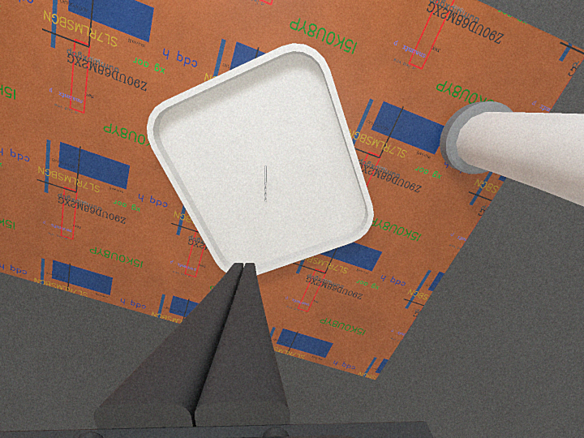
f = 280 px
In the real scene, the spot at column 474, row 302 and the spot at column 115, row 230 are separated by 1623 mm, point to point.
The front-to-back separation from the tray at pixel column 251, row 135 back to the spot at column 474, row 302 is 1067 mm.
The camera sees the spot at column 115, row 230 at a depth of 437 mm.
Of the spot at column 208, row 283 and the spot at column 114, row 127, the shallower in depth is the spot at column 114, row 127.
Relative to the camera, the spot at column 6, row 27 sits at a depth of 342 mm.
As the crow flies, the spot at column 6, row 27 to the tray at pixel column 251, row 135 is 315 mm.
Between the spot at column 309, row 143 and the spot at column 114, row 127, the distance is 264 mm.
The distance between the lens and the spot at column 309, row 143 is 382 mm.
